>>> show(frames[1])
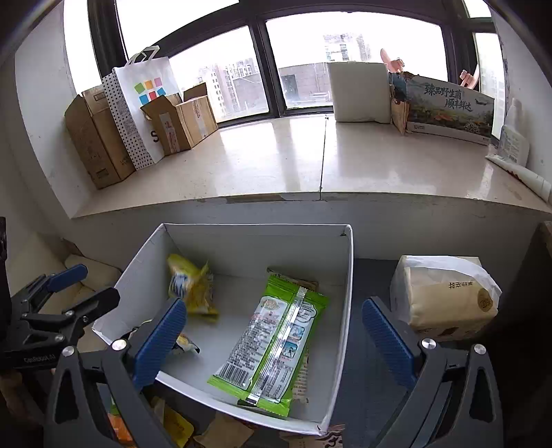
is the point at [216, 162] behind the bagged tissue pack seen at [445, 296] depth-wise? Yes
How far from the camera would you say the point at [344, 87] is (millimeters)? About 428mm
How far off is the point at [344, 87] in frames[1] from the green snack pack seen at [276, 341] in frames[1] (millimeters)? About 582mm
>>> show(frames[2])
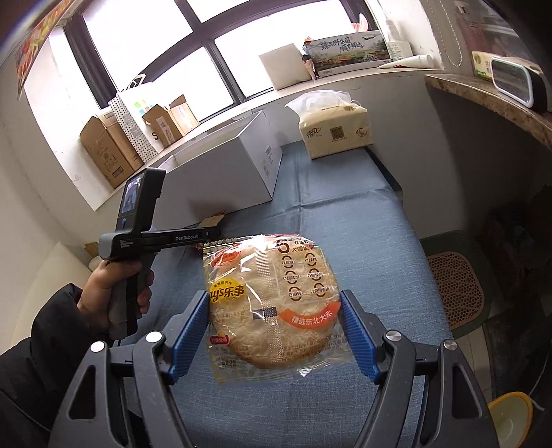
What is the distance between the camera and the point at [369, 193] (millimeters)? About 258mm
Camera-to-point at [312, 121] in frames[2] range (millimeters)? About 343mm
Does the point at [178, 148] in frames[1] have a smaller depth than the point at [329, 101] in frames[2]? No
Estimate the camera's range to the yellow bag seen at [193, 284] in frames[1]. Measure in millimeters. About 292mm
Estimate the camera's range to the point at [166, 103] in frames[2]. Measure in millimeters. About 914mm
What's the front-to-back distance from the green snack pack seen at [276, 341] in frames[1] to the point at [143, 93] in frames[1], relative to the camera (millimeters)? About 293mm
